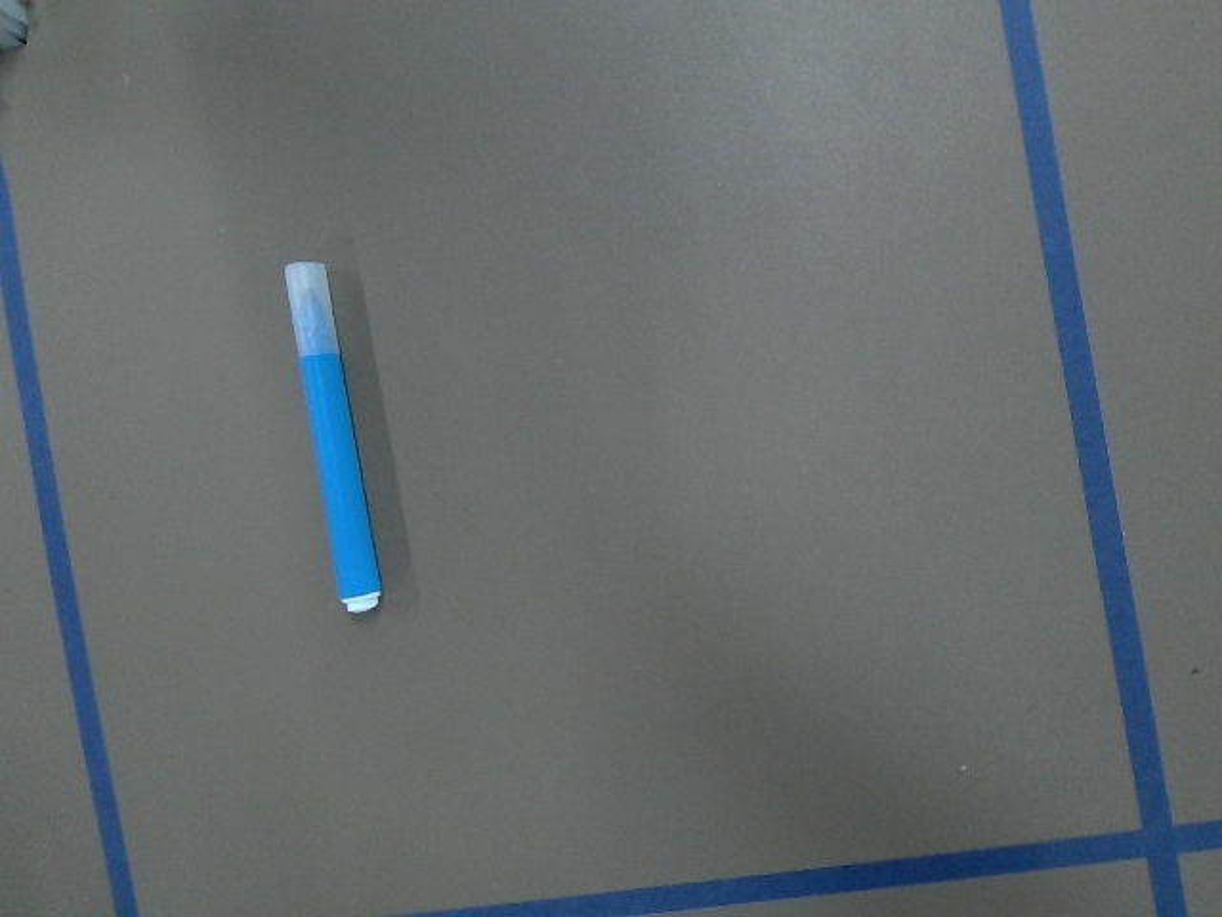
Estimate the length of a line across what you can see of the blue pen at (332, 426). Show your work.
Real span ≈ 13.3 cm
Opposite edges: (304, 262), (363, 609)
Apparent span = √((363 - 304)² + (609 - 262)²) = 352 px
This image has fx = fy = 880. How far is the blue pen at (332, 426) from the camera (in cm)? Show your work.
Distance from the camera = focal length · real span / apparent span = 880 · 13.3 / 352 = 33.2 cm
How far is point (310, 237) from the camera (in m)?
0.344
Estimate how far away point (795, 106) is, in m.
0.318
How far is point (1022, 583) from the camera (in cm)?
31.0
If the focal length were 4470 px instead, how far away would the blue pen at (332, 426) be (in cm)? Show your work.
Distance from the camera = focal length · real span / apparent span = 4470 · 13.3 / 352 = 168.9 cm
